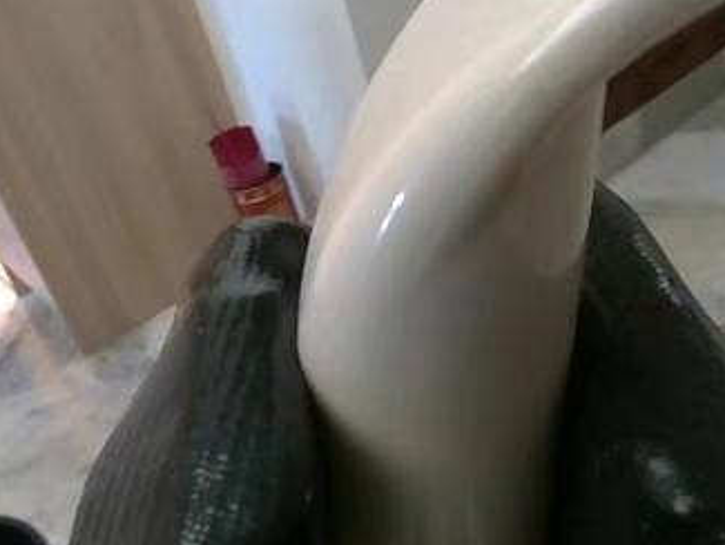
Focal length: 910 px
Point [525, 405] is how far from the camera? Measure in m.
0.064m
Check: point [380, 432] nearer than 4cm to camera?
No
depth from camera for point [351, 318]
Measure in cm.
6.0cm
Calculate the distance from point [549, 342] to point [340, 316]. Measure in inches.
0.6in
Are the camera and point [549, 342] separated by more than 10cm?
No
